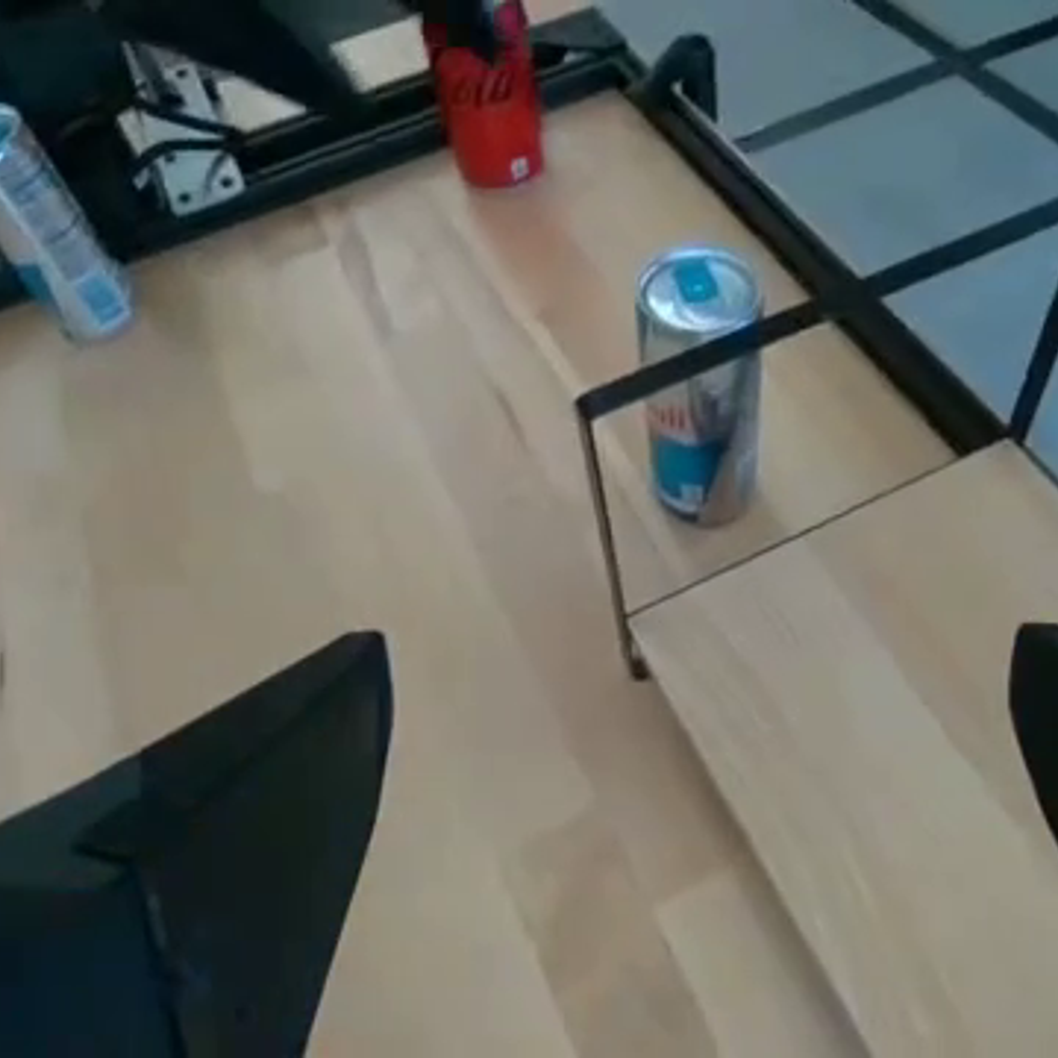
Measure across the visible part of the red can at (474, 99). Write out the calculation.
True size ≈ 6.1 cm
Endpoints: (439, 107), (534, 86)
Apparent size = sqrt((534 - 439)^2 + (107 - 86)^2) = 97 px
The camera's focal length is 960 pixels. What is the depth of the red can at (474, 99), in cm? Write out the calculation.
Distance from the camera = focal length * true size / apparent size = 960 * 6.1 / 97 = 60.4 cm
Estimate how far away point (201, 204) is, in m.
0.641
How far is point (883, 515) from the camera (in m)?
0.416
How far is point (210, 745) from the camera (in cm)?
7.8
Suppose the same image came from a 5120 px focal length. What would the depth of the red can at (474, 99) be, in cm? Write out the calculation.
Distance from the camera = focal length * true size / apparent size = 5120 * 6.1 / 97 = 322.0 cm
